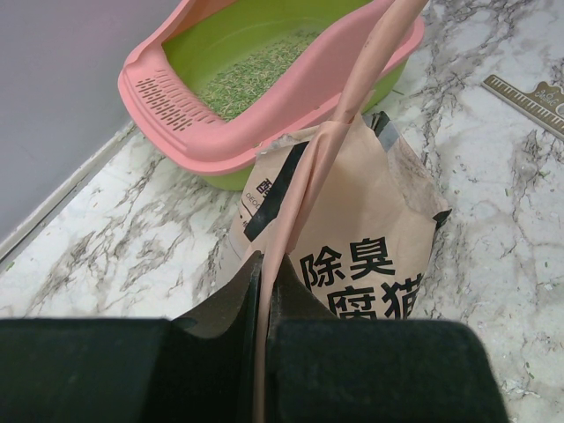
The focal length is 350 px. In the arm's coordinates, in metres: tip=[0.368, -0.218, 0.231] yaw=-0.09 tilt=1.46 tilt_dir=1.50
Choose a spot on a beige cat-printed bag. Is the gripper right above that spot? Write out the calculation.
Beige cat-printed bag: at (352, 238)
Where the gripper would land: (314, 358)
Offset right in the image ≈ 0.037 m
Offset up in the image ≈ 0.018 m
Image right, in the arm's axes = (cos(yaw), sin(yaw)) = (cos(-0.09), sin(-0.09)) = (0.996, -0.090)
Image up, in the arm's axes = (-sin(yaw), cos(yaw)) = (0.090, 0.996)
Move = offset right × image right + offset up × image up = 0.037 × (0.996, -0.090) + 0.018 × (0.090, 0.996) = (0.038, 0.015) m
New position = tip + move = (0.368, -0.218) + (0.038, 0.015) = (0.406, -0.203) m
Length of the move = √(0.038² + 0.015²) = 0.041 m
Lined up (within 0.02 m)? 0.041 ≥ 0.02, so no
